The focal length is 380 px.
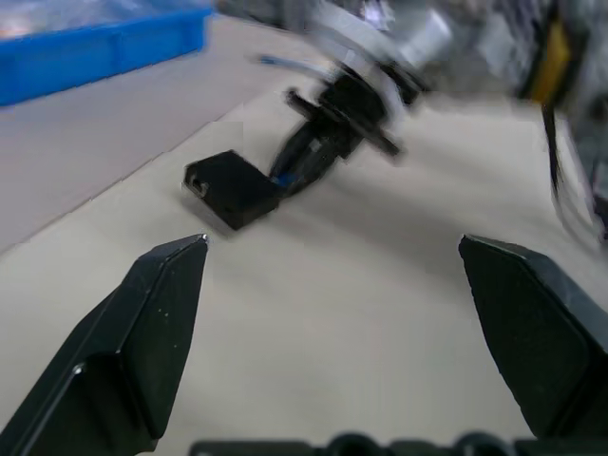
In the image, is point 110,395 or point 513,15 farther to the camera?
point 513,15

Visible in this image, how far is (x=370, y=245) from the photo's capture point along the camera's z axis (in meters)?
0.278

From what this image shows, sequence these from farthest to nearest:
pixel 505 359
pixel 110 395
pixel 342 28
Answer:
pixel 342 28 → pixel 505 359 → pixel 110 395

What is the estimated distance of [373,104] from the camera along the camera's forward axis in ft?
0.831

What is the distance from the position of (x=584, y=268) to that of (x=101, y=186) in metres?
0.384

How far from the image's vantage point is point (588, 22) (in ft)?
0.742

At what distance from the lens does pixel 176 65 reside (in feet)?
1.711

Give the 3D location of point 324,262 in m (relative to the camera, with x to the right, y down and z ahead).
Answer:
(0.013, 0.024, 0.260)

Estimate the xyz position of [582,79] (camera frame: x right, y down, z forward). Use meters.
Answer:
(0.176, -0.094, 0.236)

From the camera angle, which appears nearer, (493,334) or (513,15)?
(493,334)

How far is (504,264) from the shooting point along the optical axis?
0.082 m

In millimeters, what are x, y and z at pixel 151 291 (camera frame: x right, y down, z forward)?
(-28, 11, 68)

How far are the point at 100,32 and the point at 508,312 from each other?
467 mm

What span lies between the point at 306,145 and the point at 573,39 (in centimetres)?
18.2

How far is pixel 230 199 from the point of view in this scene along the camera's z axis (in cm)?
26.2

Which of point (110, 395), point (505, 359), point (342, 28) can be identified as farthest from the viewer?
point (342, 28)

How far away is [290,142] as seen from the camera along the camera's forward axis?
0.953 feet

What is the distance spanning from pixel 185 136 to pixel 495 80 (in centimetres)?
27.4

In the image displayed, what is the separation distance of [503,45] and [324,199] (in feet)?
0.535

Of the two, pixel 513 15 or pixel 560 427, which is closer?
pixel 560 427

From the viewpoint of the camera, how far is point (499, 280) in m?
0.085

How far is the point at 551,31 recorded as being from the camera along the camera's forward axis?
0.234 metres
